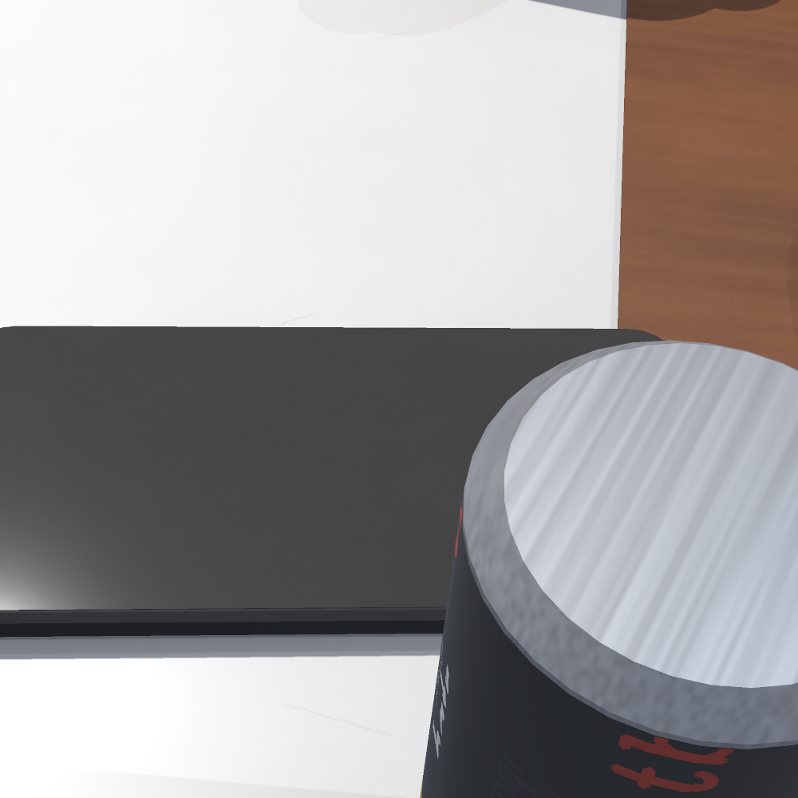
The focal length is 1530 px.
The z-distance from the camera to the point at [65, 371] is 33 centimetres.
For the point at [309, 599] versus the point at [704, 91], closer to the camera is the point at [309, 599].
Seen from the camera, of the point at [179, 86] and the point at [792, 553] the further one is the point at [179, 86].
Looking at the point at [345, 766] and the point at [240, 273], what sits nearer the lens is the point at [345, 766].
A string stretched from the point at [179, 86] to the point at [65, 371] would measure 11 centimetres.
